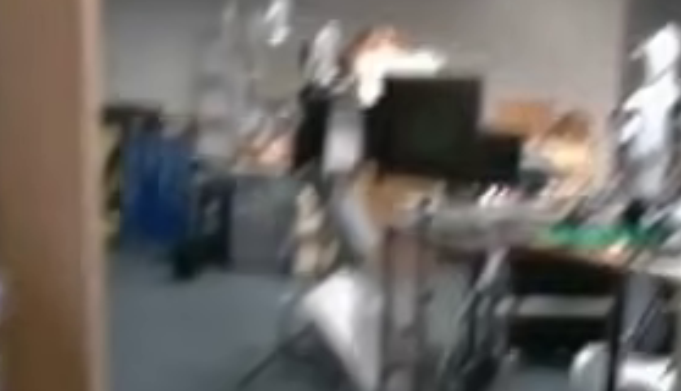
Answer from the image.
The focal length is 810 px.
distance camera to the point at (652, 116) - 285.6cm.
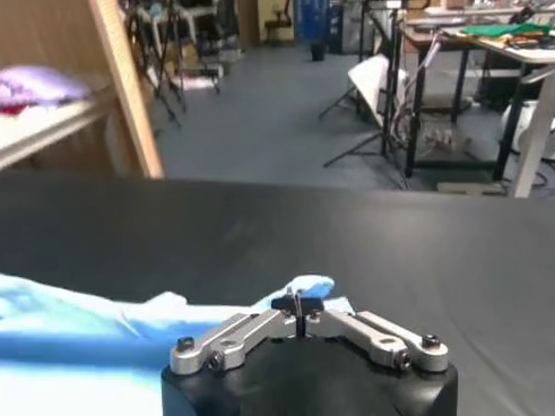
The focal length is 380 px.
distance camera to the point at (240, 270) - 36.0cm.
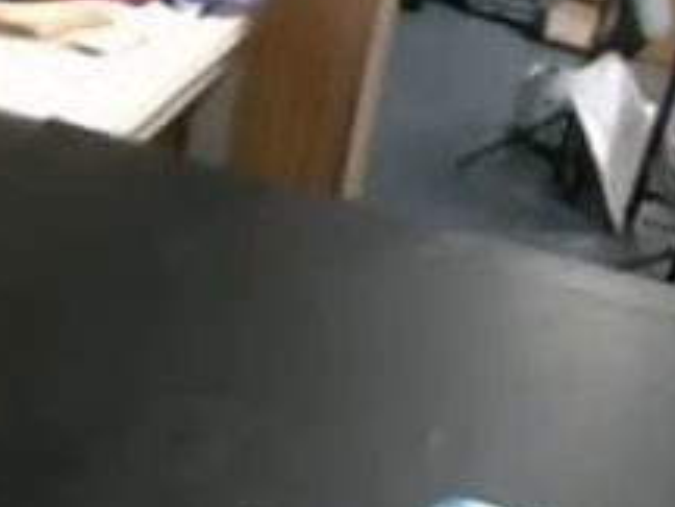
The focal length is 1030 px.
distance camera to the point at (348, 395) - 40.3cm.
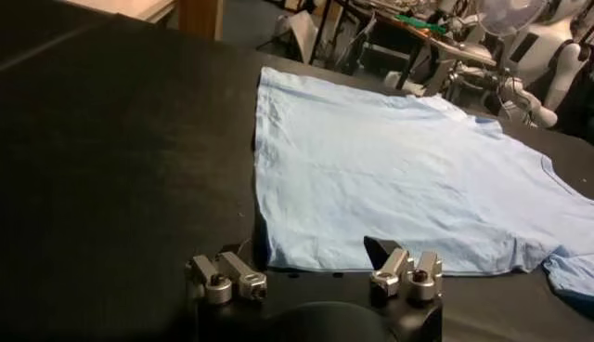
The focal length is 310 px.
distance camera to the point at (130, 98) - 36.3cm.
